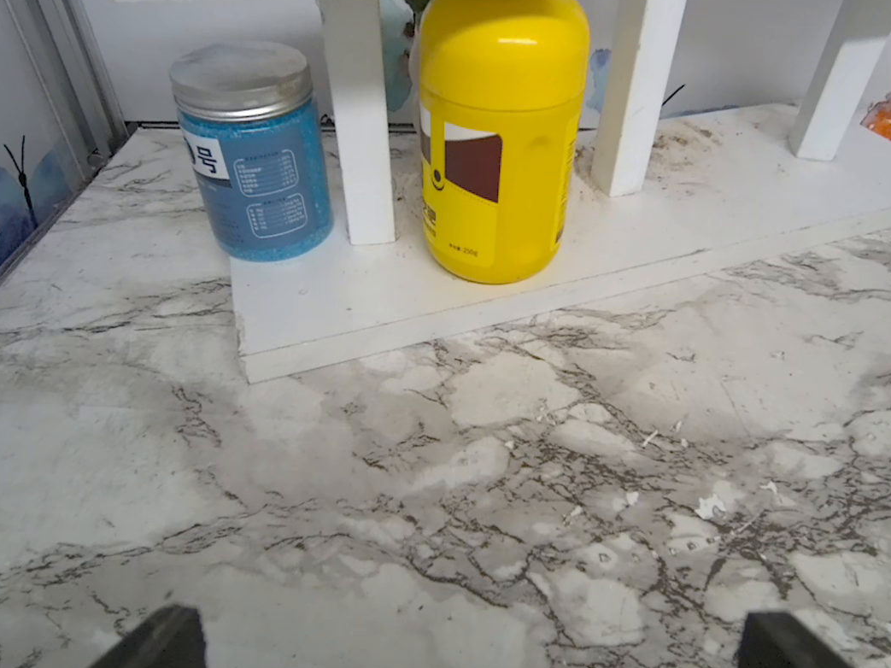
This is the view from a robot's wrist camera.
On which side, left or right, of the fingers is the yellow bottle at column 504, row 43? right
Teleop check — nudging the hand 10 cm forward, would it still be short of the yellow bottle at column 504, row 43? Yes
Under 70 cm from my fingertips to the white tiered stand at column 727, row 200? Yes
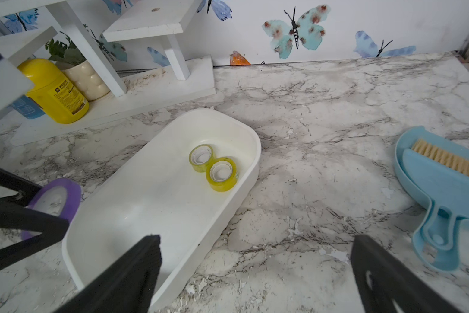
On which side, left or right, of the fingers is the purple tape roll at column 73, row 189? left
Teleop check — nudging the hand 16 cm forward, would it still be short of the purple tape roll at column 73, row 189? No
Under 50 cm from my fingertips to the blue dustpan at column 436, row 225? Yes
